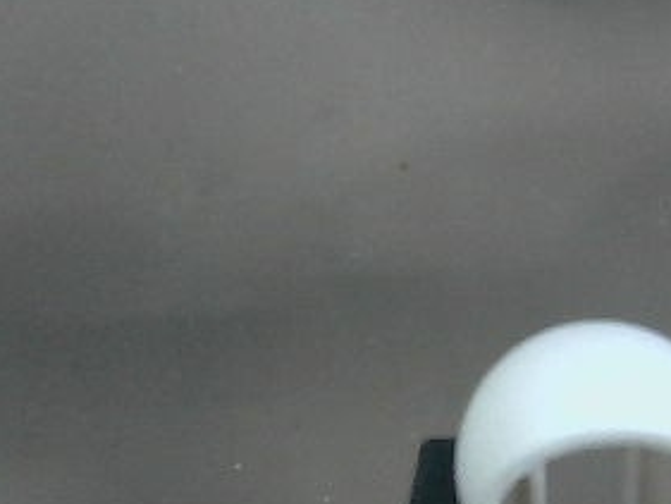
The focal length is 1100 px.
Point column 70, row 3 and point column 63, row 483: which is further from the camera? Answer in a sentence.

From the camera's viewpoint, the farther of point column 70, row 3 and point column 63, row 483 is point column 63, row 483.

How far off is point column 230, row 75 from whoever took this picture? Round it. Answer in a sentence.

The depth at point column 230, row 75 is 22 cm.

Let me know the depth of point column 555, row 502. Round it. Answer in a sentence.

The range from the camera to point column 555, row 502 is 21 cm.

